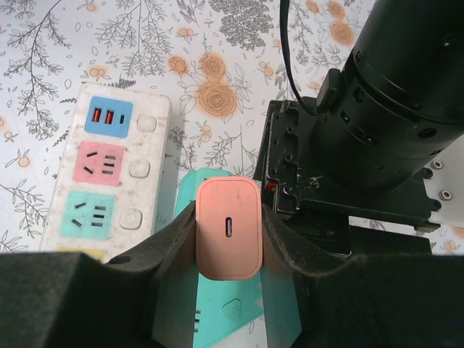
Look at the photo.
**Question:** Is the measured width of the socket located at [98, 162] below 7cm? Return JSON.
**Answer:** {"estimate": true}

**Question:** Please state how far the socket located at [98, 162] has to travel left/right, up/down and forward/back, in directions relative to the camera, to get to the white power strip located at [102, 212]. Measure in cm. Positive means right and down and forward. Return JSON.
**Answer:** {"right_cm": 0.7, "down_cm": 3.8, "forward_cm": -1.0}

